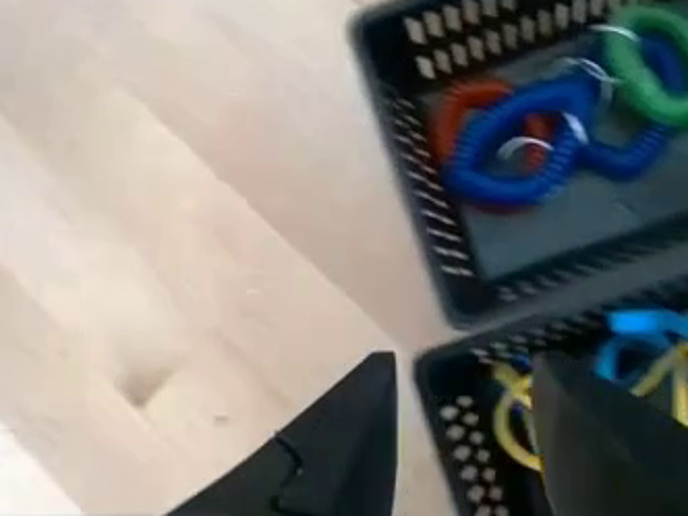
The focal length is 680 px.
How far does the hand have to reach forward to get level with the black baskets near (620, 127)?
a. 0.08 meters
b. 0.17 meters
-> b. 0.17 meters
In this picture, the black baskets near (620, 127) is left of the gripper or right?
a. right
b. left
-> a. right
